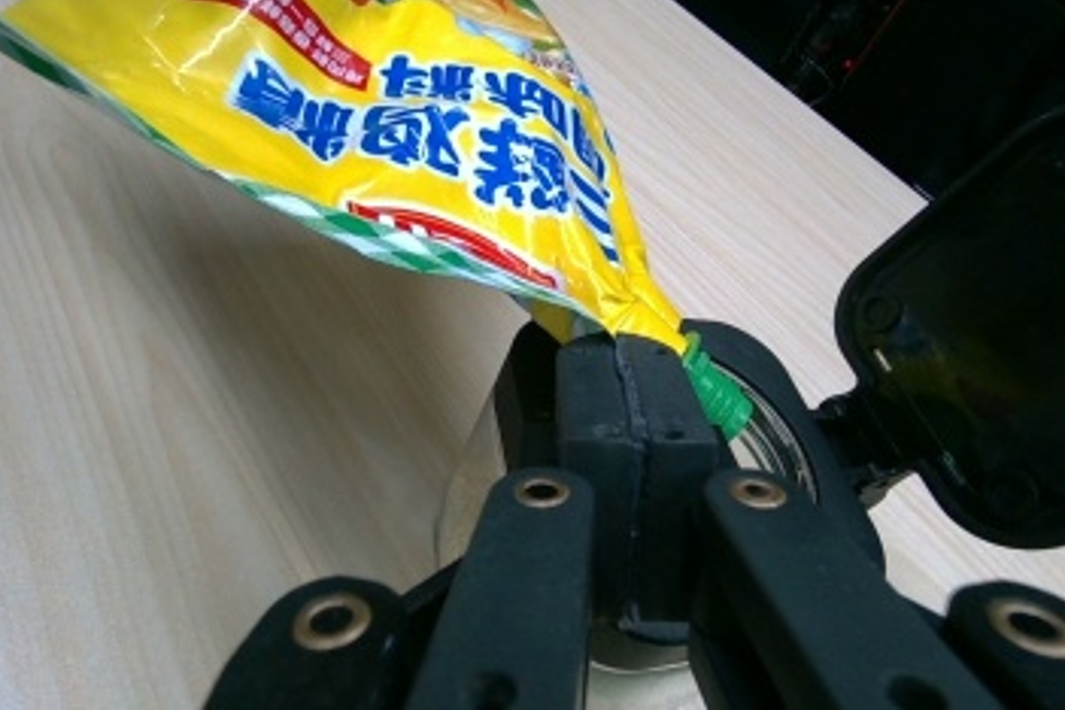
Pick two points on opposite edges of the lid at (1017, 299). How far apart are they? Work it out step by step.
Actual size ≈ 8.1 cm
Edges: (1017, 138), (1017, 544)
Size in the image = 544 - 138 = 406 px
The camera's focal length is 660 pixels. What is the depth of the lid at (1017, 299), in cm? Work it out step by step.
Distance from the camera = focal length * actual size / size in the image = 660 * 8.1 / 406 = 13.2 cm
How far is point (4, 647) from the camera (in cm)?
14.2
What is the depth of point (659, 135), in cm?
42.0
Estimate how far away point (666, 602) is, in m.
0.082
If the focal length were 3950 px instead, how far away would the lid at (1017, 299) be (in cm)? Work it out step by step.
Distance from the camera = focal length * actual size / size in the image = 3950 * 8.1 / 406 = 78.8 cm
